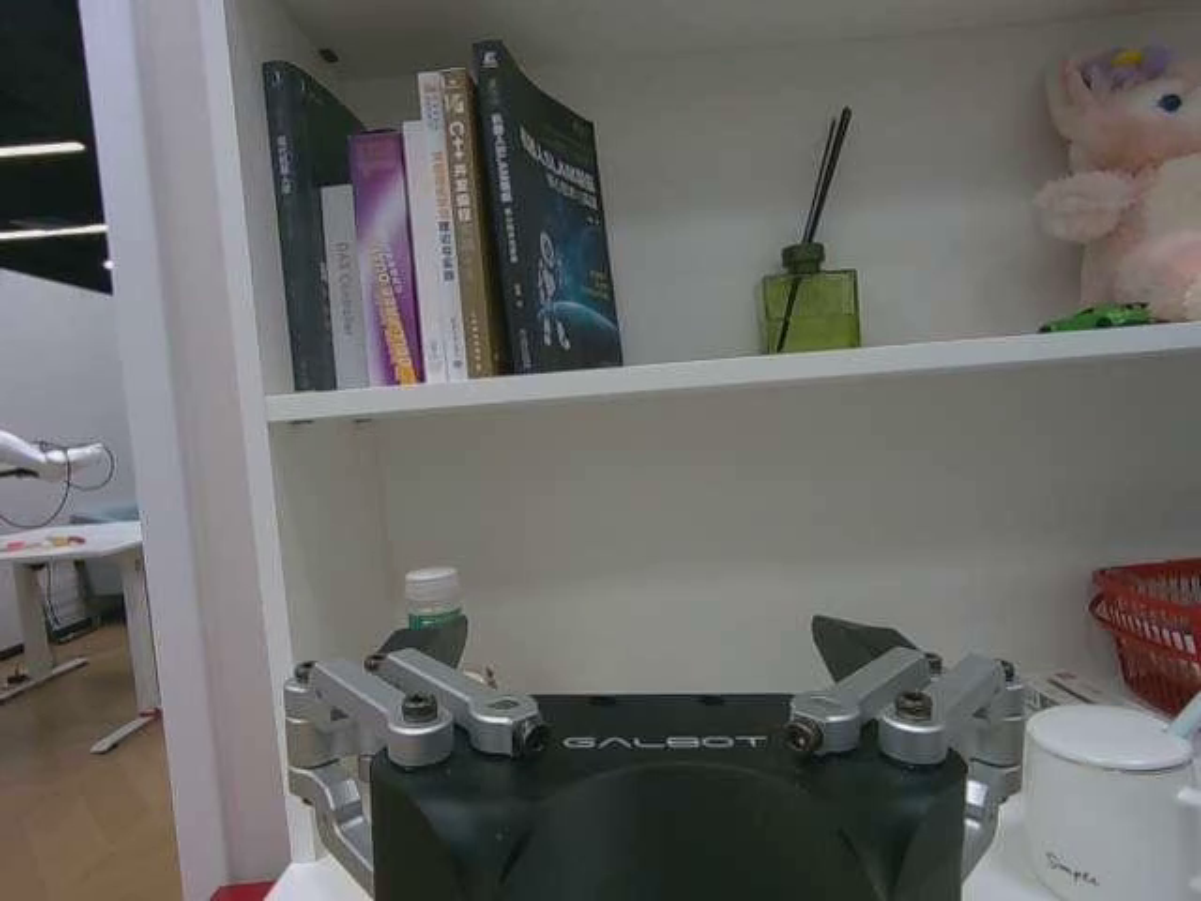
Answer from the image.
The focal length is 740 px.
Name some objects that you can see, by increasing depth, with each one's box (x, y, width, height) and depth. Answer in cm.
1. white mug: [1023, 706, 178, 195]; 41.5 cm
2. white book: [418, 71, 51, 310]; 47.5 cm
3. plastic bottle: [405, 567, 59, 62]; 55.5 cm
4. brown book: [441, 68, 66, 309]; 55.7 cm
5. green toy car: [1040, 304, 116, 28]; 56.5 cm
6. white book: [403, 122, 45, 261]; 56.8 cm
7. purple book: [349, 131, 75, 254]; 57.3 cm
8. dark blue book: [263, 60, 101, 330]; 57.8 cm
9. white book: [321, 184, 47, 205]; 58.7 cm
10. dark blue book: [475, 41, 146, 333]; 61.4 cm
11. red plastic basket: [1090, 559, 111, 156]; 64.5 cm
12. pink plush toy: [1036, 47, 165, 274]; 64.9 cm
13. green reed diffuser bottle: [760, 107, 101, 246]; 71.2 cm
14. white table: [0, 522, 160, 231]; 278.8 cm

